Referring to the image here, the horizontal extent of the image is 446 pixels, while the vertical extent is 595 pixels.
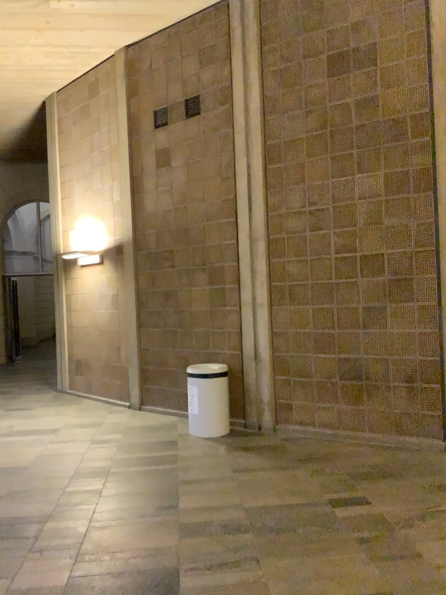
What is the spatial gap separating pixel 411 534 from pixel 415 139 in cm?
334

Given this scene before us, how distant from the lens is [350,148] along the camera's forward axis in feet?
16.1

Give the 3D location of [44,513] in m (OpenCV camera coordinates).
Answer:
(-1.23, 1.54, 3.43)

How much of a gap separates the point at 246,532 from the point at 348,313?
251cm

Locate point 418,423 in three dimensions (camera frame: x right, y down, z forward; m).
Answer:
(1.83, 1.23, 4.63)

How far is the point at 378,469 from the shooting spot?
4.07 meters

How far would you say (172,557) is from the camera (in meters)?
2.84

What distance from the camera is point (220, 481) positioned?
155 inches

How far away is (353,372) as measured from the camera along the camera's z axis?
194 inches

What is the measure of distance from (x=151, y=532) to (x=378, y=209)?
11.3 feet

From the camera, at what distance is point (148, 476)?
4.08 m

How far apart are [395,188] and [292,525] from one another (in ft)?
10.3

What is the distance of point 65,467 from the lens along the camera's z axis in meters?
4.36

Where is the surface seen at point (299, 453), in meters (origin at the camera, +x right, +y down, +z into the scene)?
(0.71, 1.49, 4.55)

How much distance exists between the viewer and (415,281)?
4.60 meters

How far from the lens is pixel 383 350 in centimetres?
478

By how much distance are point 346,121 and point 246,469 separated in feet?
11.3
